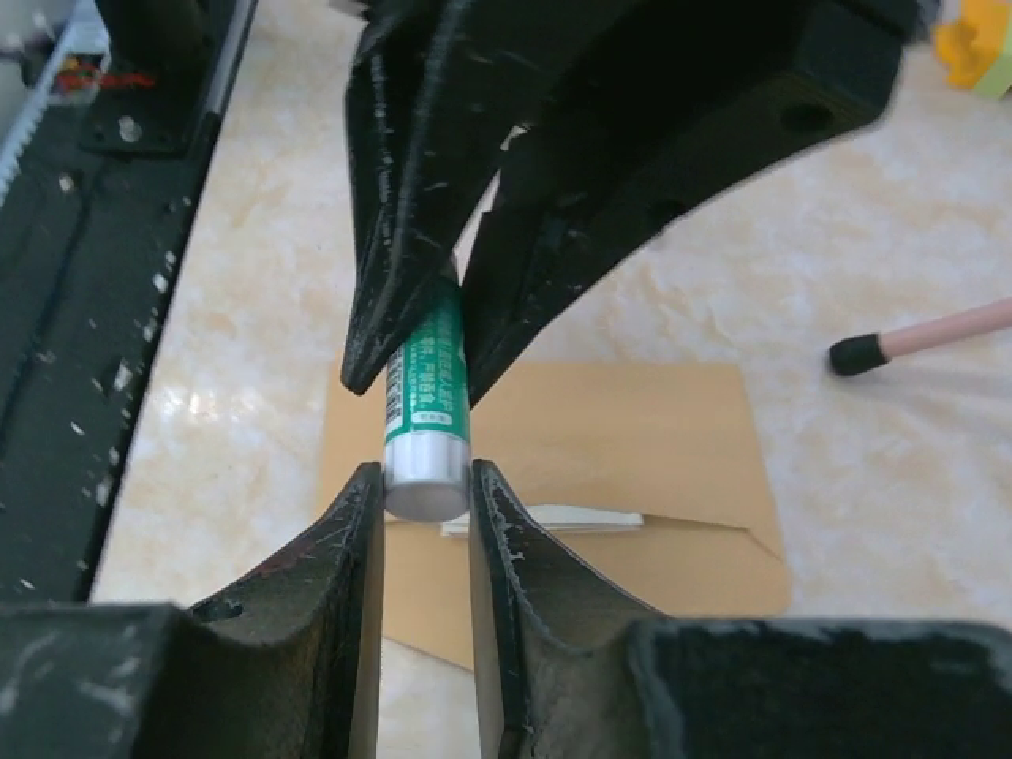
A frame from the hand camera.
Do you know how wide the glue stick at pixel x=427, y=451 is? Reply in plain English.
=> The glue stick at pixel x=427, y=451 is approximately 1.8 centimetres in width.
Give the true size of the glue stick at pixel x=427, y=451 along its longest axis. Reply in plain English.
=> Measured along its longest side, the glue stick at pixel x=427, y=451 is about 4.8 centimetres.
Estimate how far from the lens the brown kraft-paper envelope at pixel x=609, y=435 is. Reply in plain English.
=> Seen from the camera, the brown kraft-paper envelope at pixel x=609, y=435 lies at a depth of 34.6 centimetres.
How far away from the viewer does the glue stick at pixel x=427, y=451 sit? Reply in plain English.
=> The estimated depth of the glue stick at pixel x=427, y=451 from the camera is 14.0 centimetres.
